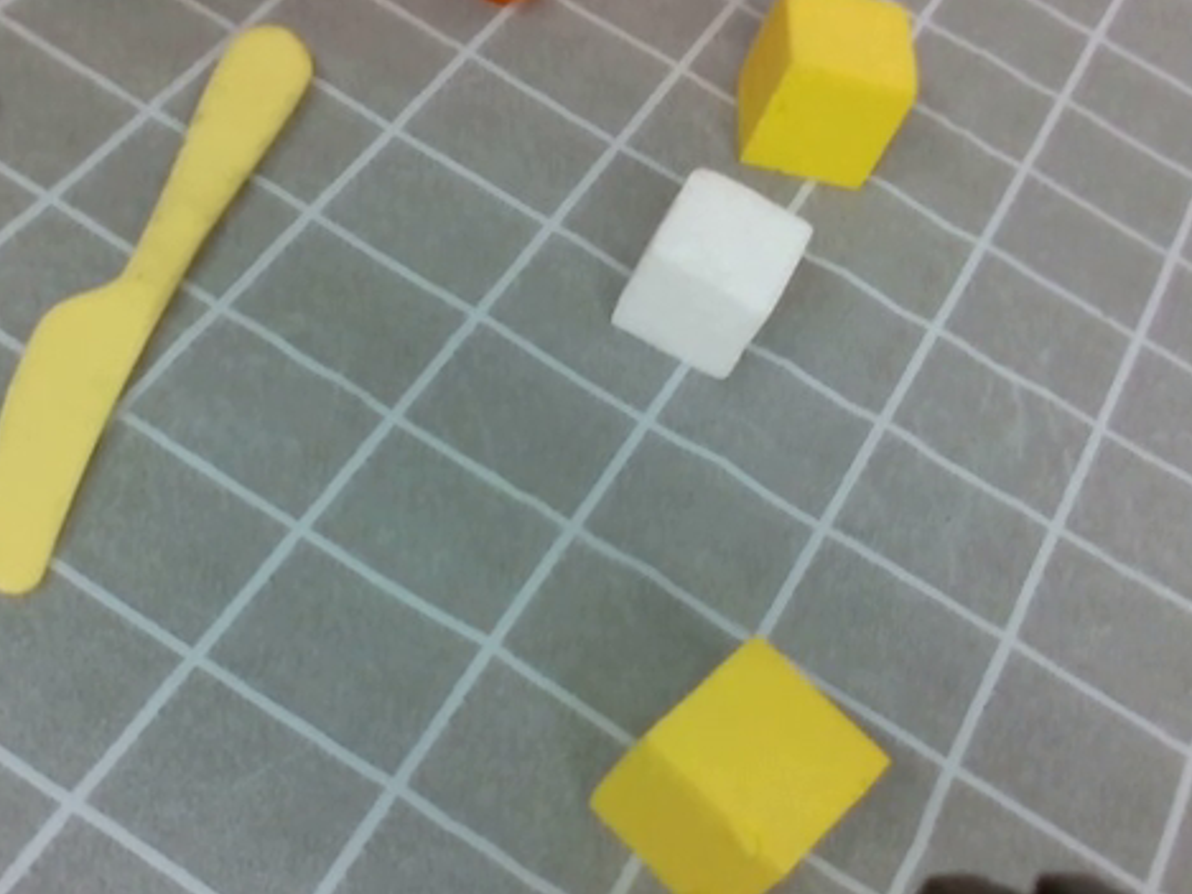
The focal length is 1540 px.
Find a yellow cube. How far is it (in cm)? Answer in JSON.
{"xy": [739, 780], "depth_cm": 28.0}
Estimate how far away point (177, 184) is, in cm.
36.5
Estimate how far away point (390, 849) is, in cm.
29.6
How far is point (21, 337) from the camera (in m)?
0.34
